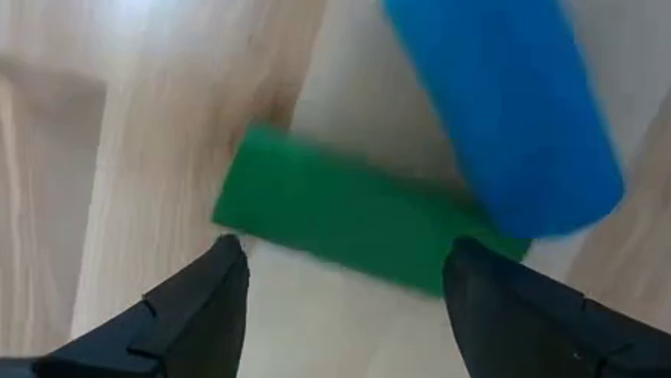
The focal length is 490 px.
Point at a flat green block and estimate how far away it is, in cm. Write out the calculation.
Pixel: (339, 216)
Edges: (357, 270), (389, 172)
Apparent size = sqrt((389 - 357)^2 + (270 - 172)^2) = 103 px
Real size ≈ 2.6 cm
Depth = focal length * real size / apparent size = 490 * 2.6 / 103 = 12.4 cm
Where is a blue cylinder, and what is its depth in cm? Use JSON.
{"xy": [504, 72], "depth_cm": 9.3}
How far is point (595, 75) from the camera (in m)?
0.12
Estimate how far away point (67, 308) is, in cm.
13.4
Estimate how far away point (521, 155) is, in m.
0.10
